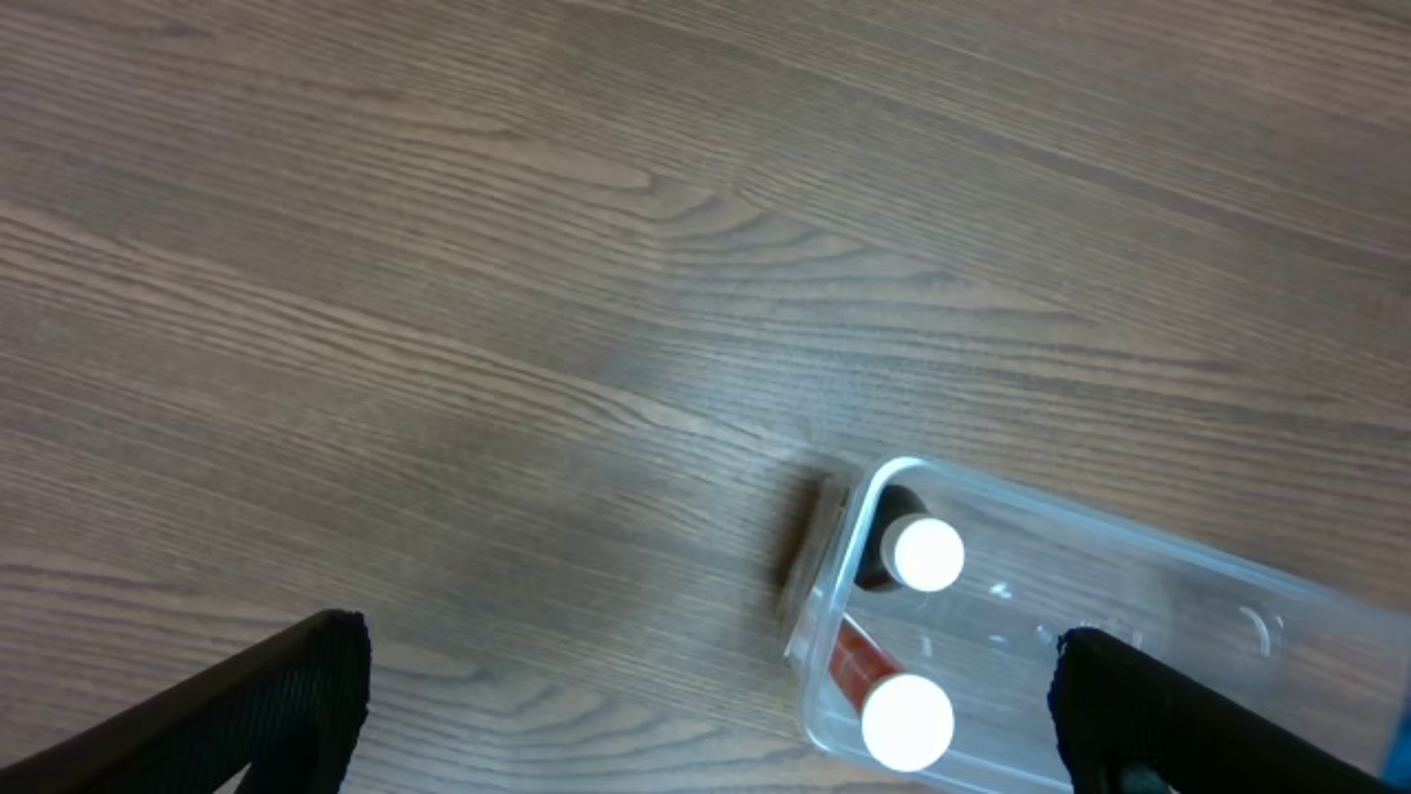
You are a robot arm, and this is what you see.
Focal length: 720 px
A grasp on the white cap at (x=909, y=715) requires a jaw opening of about 34 millimetres.
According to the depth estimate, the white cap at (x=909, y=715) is 263 millimetres from the camera.
